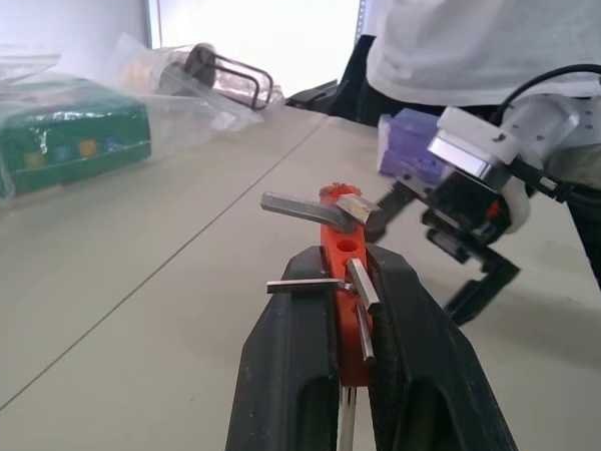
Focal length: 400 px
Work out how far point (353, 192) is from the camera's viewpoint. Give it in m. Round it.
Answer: 0.10m
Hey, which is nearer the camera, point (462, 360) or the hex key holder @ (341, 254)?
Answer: point (462, 360)
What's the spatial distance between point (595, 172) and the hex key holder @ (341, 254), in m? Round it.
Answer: 0.28m
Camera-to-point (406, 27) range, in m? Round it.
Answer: 0.64m
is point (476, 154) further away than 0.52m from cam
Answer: no
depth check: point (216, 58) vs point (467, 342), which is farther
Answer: point (216, 58)
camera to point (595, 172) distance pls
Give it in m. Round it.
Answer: 0.27m
